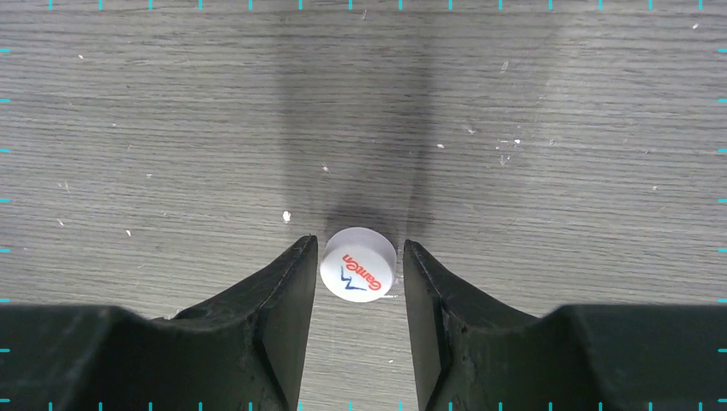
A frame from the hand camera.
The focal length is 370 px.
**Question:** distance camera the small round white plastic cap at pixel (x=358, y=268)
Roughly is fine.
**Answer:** Around 6 inches.

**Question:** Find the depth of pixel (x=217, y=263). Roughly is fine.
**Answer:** Somewhere near 7 inches.

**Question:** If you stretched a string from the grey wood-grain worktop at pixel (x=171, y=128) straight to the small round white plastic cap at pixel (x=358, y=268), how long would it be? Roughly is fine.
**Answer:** Around 4 inches, point to point.

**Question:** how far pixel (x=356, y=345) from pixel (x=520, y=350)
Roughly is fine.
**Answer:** 6 inches

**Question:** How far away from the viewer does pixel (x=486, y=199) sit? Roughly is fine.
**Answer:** About 6 inches.

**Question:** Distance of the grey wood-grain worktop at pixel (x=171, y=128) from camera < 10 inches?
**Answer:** yes

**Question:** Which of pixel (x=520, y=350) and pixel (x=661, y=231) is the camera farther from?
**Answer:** That would be pixel (x=661, y=231).

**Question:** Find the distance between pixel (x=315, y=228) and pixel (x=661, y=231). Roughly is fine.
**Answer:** The distance is about 5 inches.

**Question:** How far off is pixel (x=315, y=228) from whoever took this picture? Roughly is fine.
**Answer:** 6 inches.

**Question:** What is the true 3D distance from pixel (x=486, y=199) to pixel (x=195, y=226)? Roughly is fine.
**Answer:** They're about 5 inches apart.

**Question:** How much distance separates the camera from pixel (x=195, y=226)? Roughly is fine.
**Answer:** Approximately 7 inches.

